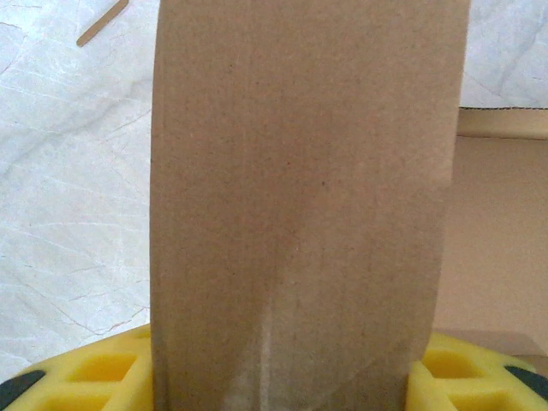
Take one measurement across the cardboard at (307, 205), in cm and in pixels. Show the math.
True span ~ 4.9 cm
Endpoints: (151, 205), (443, 205)
Apparent span = 443 - 151 = 292 px
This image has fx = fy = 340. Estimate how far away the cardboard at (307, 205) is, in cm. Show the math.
Distance from the camera = focal length * true span / apparent span = 340 * 4.9 / 292 = 5.7 cm
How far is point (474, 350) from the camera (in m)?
0.069
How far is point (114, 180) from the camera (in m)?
0.204
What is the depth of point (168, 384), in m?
0.064
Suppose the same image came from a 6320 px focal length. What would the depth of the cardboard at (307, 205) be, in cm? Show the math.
Distance from the camera = focal length * true span / apparent span = 6320 * 4.9 / 292 = 106.1 cm
